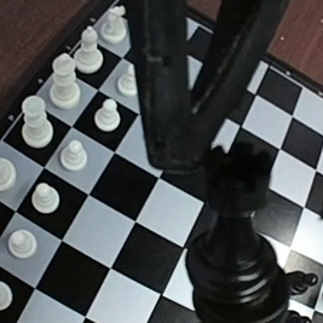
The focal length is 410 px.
farther item, the point at <44, 21> vs the board at <92, 234>: point at <44, 21>
estimated depth of the point at <269, 61> (centimetres): 30.7
camera-to-point at <74, 225> distance (centimetres): 23.1
the point at <196, 136> depth (centimetres): 9.5
camera-to-point at <316, 194> distance (centimetres): 27.0
